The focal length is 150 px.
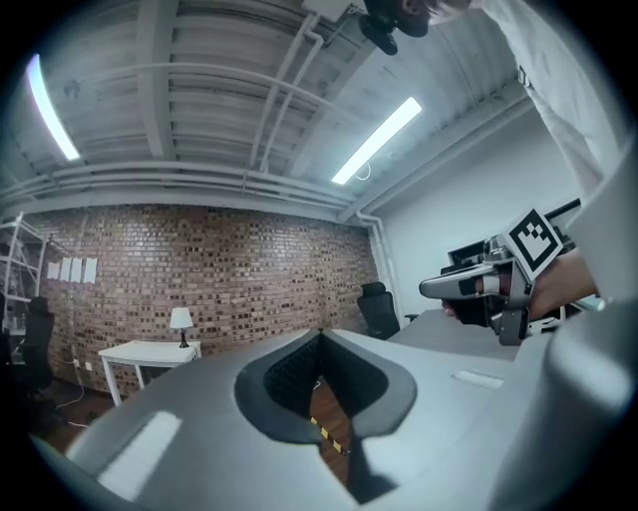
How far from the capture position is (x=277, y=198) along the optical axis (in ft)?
6.736

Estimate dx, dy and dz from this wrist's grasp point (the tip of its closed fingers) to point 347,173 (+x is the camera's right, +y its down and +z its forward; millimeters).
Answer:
(335, -1003, 1490)

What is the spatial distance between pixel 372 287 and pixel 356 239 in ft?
4.130

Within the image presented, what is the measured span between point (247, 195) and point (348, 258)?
1.963 metres

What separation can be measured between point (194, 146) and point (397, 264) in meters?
3.624

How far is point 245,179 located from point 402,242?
8.659 feet

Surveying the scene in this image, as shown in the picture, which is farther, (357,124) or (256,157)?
(256,157)

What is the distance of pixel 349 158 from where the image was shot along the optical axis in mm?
1413

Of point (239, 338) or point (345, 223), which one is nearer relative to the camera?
point (239, 338)

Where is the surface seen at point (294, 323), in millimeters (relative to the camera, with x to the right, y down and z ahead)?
(-303, 900, 1845)

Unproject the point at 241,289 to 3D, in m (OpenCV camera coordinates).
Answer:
(-0.905, 0.417, 1.653)

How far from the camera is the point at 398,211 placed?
2.541 metres

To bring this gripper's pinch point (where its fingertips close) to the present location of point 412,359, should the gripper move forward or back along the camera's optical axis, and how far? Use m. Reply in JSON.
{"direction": "back", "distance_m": 0.051}

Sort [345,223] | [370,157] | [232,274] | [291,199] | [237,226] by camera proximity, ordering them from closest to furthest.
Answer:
[370,157], [232,274], [237,226], [291,199], [345,223]

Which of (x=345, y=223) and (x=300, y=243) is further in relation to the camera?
(x=345, y=223)

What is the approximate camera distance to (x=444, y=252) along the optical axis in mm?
1895

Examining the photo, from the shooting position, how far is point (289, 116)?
4.331ft

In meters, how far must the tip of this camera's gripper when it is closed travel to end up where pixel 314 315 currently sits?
2.069

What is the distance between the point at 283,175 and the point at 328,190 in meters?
0.728

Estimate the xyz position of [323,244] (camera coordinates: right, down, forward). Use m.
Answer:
(0.093, -0.182, 2.478)

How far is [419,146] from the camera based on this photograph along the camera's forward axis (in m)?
1.750

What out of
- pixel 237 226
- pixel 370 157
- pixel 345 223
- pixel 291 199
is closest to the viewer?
pixel 370 157

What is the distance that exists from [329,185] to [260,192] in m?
1.266

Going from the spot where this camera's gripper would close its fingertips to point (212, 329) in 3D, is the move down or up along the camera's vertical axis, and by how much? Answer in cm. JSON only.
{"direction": "down", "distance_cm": 77.0}

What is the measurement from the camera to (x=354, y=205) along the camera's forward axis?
2488mm

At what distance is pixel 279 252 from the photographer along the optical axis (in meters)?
2.050

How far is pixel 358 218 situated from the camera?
2.591 meters
